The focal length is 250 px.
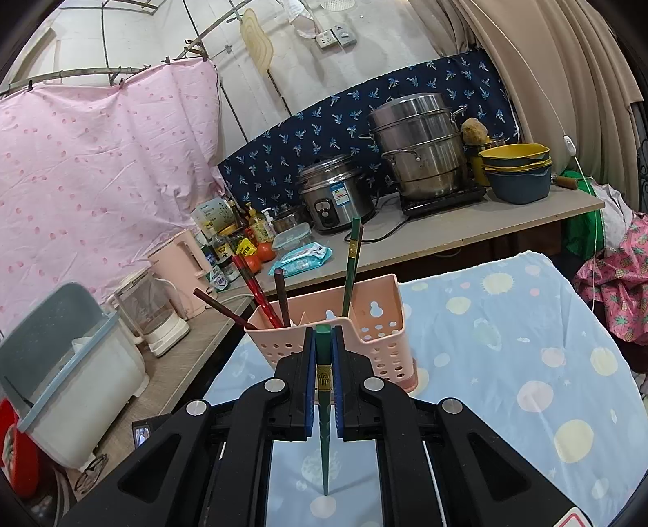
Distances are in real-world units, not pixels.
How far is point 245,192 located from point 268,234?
33.4 cm

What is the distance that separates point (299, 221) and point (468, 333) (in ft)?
2.922

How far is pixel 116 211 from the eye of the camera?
25.26 inches

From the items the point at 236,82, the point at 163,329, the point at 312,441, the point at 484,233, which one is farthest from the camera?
the point at 236,82

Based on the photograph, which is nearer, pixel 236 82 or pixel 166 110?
pixel 166 110

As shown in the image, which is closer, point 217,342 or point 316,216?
point 217,342

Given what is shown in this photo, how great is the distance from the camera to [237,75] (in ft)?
3.369

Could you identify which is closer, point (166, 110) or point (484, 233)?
point (484, 233)

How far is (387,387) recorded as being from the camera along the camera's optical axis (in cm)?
7.3

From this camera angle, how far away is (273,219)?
1.151 meters

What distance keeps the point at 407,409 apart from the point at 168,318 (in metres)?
0.727

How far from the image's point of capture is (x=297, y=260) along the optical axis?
72.3 centimetres

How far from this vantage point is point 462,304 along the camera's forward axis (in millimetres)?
374

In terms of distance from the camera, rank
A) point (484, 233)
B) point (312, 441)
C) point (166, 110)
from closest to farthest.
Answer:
1. point (312, 441)
2. point (484, 233)
3. point (166, 110)

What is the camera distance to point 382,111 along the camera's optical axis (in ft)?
2.100

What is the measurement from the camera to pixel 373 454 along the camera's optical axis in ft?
0.713

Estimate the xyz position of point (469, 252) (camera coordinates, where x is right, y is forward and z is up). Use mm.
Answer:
(395, 608, 33)

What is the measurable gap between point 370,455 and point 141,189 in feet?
3.493

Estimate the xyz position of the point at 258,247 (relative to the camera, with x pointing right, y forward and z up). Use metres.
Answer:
(-0.252, 0.955, 0.062)

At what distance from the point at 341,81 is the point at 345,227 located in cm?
73.2

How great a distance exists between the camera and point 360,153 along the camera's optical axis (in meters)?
1.026

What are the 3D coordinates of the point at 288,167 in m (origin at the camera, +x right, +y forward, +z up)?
(-0.168, 1.136, 0.458)

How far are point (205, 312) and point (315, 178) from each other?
57.2 centimetres
